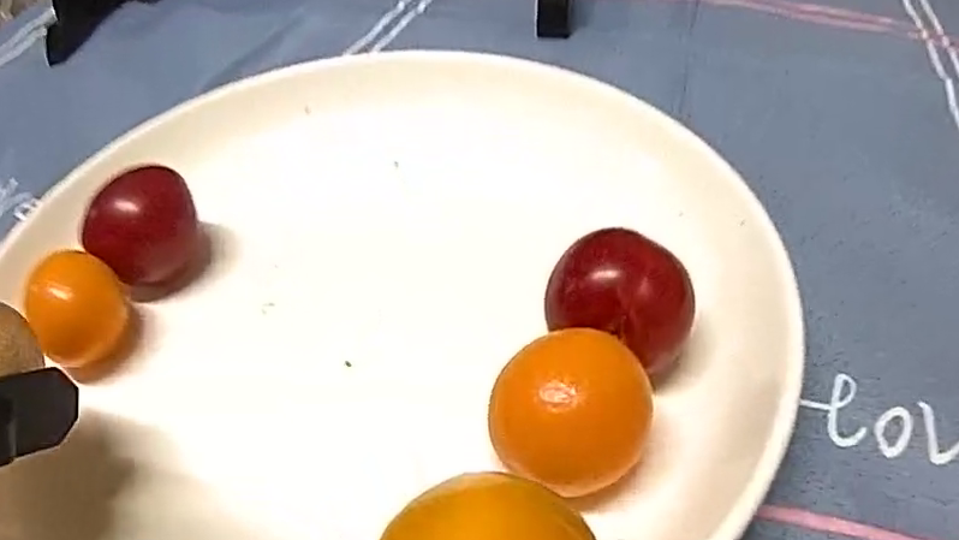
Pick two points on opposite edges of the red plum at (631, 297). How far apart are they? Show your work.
Physical span: about 3.8 cm
Endpoints: (556, 264), (693, 324)
Span in the image = sqrt((693 - 556)^2 + (324 - 264)^2) = 150 px
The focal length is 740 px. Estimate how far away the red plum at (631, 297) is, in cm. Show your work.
Depth = focal length * physical span / span in the image = 740 * 3.8 / 150 = 18.7 cm
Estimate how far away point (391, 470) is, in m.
0.189
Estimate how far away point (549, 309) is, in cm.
19.0
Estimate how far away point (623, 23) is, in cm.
36.1
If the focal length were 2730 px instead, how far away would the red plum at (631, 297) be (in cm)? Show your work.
Depth = focal length * physical span / span in the image = 2730 * 3.8 / 150 = 69.2 cm
